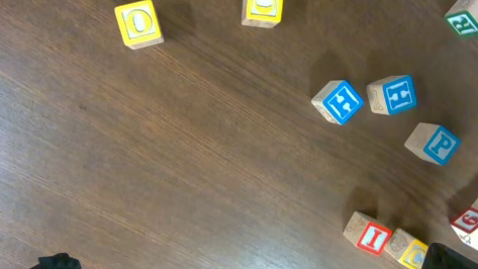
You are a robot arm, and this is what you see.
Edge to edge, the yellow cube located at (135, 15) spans 3 centimeters.
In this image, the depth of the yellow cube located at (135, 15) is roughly 26 centimeters.
